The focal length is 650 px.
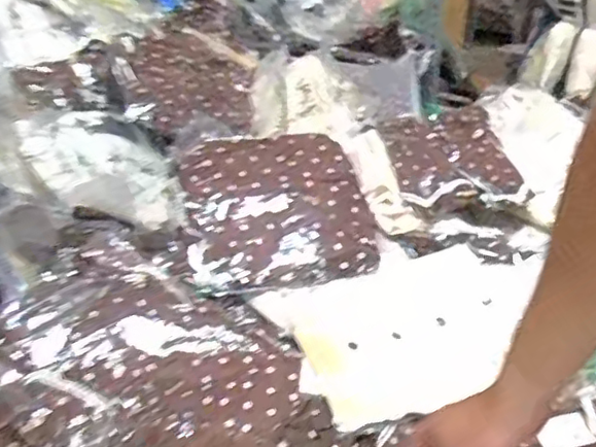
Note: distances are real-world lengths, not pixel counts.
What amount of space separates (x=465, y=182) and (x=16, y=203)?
25.62 inches

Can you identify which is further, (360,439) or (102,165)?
(102,165)

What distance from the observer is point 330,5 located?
262.2 cm

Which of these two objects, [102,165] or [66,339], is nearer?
[66,339]

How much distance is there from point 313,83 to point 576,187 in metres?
0.899

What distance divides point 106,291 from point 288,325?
22.9 centimetres

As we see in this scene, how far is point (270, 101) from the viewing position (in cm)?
117.3

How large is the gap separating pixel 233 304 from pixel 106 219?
0.243 meters

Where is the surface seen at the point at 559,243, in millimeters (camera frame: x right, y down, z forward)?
(167, 13, 411)

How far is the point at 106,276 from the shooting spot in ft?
2.700

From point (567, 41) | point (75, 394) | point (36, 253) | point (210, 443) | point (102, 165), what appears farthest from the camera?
point (567, 41)

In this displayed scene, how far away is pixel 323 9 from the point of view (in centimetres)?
258.5

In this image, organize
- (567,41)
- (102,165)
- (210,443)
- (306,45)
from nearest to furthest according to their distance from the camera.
1. (210,443)
2. (102,165)
3. (567,41)
4. (306,45)

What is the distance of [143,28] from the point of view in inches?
50.95

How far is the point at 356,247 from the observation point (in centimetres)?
86.9

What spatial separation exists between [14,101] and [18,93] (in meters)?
0.024

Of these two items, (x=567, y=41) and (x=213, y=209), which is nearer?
(x=213, y=209)

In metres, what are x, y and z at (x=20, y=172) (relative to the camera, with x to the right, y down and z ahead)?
(-0.426, -0.078, 1.008)

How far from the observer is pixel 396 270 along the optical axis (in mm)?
869

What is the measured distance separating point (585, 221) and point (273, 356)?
45.6cm

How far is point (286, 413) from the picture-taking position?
70.4cm

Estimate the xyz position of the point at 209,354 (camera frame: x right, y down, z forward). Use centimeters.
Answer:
(-10.3, 15.3, 76.2)

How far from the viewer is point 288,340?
816 mm
